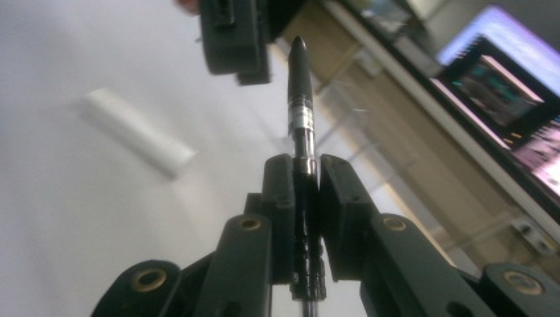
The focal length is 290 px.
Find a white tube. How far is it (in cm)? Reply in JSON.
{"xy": [160, 148], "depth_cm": 22.0}
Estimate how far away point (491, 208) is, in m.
1.483
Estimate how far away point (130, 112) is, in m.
0.221
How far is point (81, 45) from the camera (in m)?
0.267
